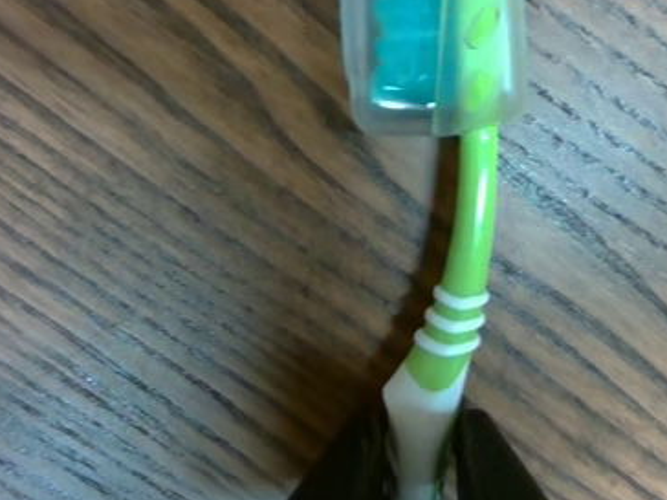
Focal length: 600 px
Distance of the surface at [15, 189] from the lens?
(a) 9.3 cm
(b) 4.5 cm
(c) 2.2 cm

(a) 9.3 cm

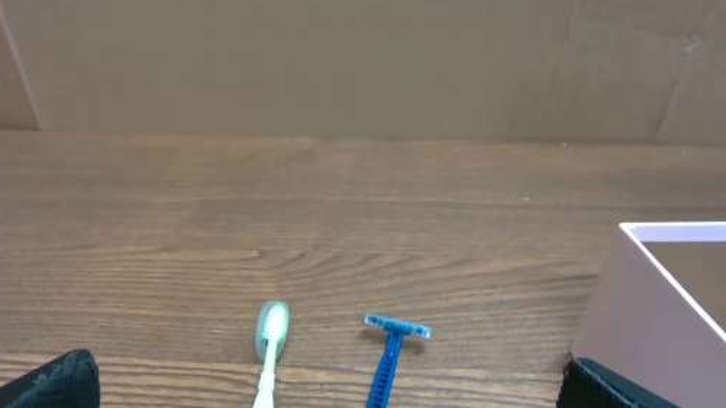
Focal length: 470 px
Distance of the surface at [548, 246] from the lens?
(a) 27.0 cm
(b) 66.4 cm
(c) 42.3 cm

(c) 42.3 cm

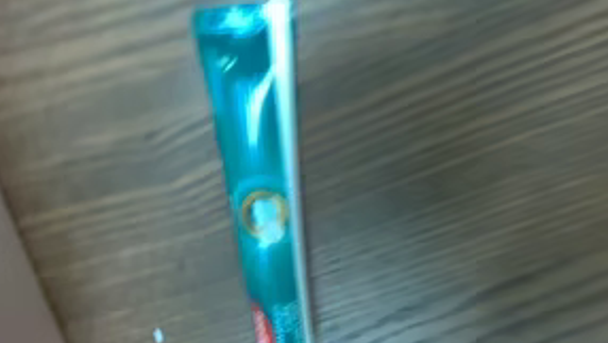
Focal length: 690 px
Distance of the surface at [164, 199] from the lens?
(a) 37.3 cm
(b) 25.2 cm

(b) 25.2 cm

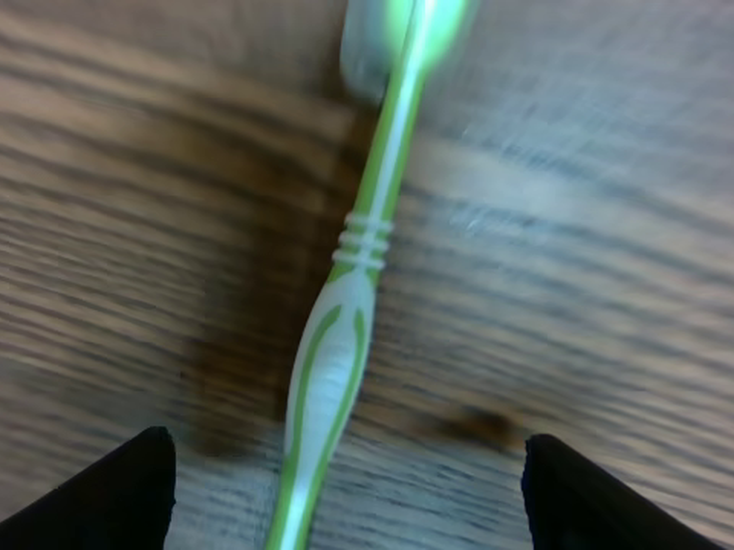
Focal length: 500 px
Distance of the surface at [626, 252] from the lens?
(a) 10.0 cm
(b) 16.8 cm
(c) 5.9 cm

(a) 10.0 cm

